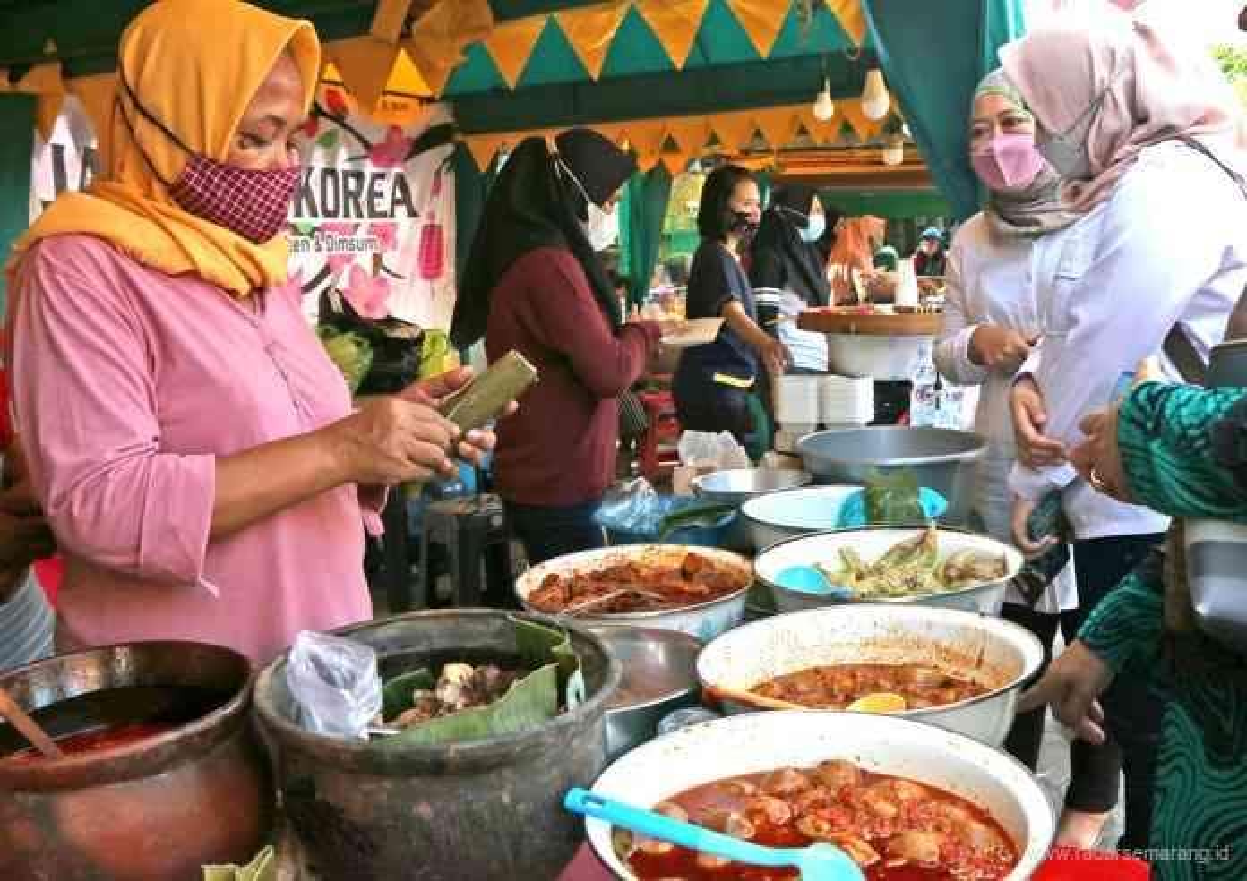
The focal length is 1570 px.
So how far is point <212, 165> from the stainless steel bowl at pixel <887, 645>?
Around 0.87 metres.
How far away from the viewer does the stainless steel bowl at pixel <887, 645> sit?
Around 1.69 metres.
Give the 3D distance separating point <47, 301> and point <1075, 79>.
Around 1.30 metres.
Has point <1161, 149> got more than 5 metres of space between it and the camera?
No.
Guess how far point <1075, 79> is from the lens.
Around 2.03 metres.
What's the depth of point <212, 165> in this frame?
Around 1.60 metres.
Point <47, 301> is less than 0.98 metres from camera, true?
No.
